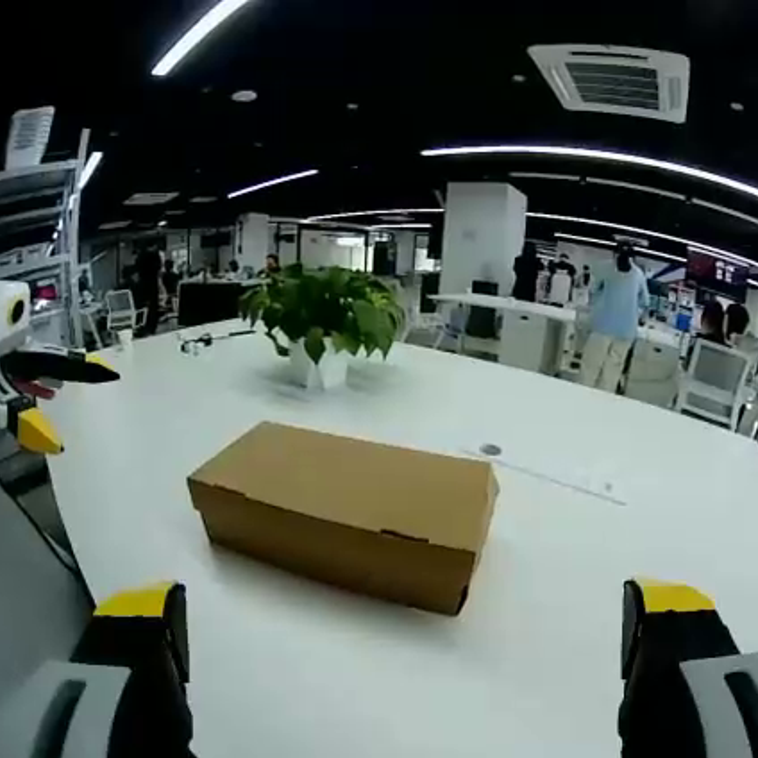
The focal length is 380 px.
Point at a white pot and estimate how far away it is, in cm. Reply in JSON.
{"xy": [315, 376], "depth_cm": 86.1}
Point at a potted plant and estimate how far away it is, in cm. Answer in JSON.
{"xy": [331, 313], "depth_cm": 77.2}
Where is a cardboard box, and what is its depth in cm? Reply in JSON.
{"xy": [378, 519], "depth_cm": 31.6}
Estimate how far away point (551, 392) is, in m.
0.949
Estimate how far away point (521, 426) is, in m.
0.739
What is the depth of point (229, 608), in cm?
30.5
